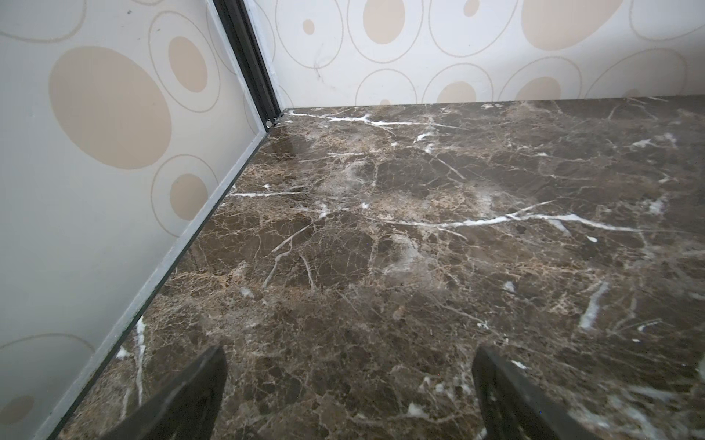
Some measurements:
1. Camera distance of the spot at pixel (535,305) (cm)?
Roughly 17.0 centimetres.
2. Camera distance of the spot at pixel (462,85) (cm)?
Roughly 37.6 centimetres.
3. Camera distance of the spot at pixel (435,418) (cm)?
Roughly 14.1 centimetres.
